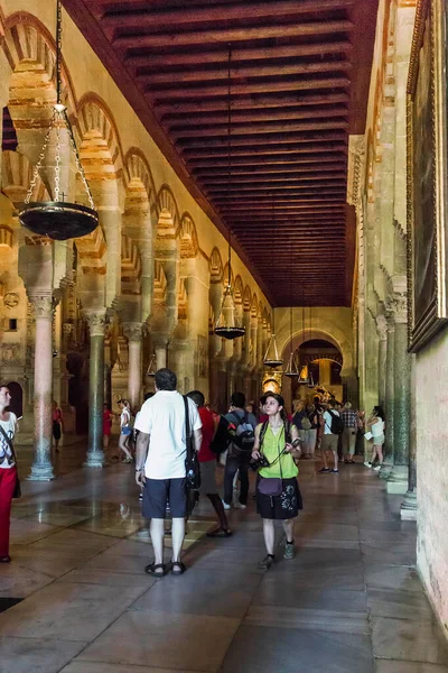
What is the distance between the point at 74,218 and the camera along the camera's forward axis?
5.93 m

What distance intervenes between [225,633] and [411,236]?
2.49 metres

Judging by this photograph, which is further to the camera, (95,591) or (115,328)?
(115,328)

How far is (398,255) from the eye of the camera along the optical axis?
7121 mm

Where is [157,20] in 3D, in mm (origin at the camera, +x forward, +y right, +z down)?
(7906, -737, -3487)

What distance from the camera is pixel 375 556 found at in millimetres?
4648

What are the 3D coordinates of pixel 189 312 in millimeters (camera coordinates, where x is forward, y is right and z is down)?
(15227, -728, -513)

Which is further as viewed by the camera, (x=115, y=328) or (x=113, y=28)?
(x=115, y=328)

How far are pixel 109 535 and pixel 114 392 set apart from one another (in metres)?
14.9

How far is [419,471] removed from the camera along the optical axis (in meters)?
4.11

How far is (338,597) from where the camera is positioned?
3678 millimetres

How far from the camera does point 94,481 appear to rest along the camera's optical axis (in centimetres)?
874

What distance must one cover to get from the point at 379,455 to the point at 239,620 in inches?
298

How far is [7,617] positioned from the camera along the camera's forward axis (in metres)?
3.29

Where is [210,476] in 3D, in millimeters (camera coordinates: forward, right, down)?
(5348, -105, 1043)

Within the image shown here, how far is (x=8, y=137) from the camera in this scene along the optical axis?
11445 millimetres

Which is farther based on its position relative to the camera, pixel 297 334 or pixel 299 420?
pixel 297 334

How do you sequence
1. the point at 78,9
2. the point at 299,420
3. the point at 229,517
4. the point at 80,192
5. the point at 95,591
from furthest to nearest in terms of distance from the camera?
1. the point at 299,420
2. the point at 80,192
3. the point at 78,9
4. the point at 229,517
5. the point at 95,591

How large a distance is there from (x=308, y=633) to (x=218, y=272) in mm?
14588

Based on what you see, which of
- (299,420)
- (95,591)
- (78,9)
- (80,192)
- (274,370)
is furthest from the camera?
(274,370)

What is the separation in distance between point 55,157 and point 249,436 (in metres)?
4.14

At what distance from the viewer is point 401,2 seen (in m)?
5.67

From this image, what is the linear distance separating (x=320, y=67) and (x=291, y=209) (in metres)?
6.38
